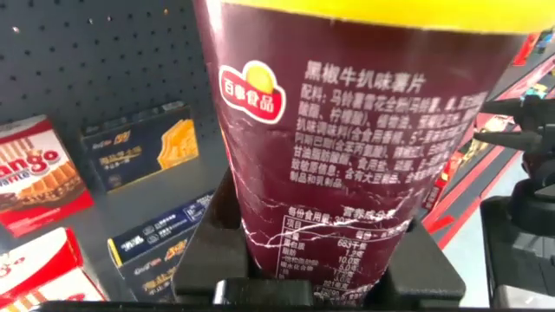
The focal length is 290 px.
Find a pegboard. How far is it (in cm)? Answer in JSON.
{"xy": [101, 56], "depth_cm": 37.9}
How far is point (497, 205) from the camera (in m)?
0.517
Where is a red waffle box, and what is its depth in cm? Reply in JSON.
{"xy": [45, 194], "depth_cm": 36.1}
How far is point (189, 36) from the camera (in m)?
0.452
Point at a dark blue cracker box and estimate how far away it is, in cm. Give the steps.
Location: (141, 143)
Edge pixels: (90, 160), (193, 130)
Size in the image = √((193 - 90)² + (160 - 130)²) = 107 px
Actual size ≈ 16.3 cm
Distance = focal length · actual size / size in the image = 290 · 16.3 / 107 = 44.2 cm
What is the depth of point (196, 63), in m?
0.482
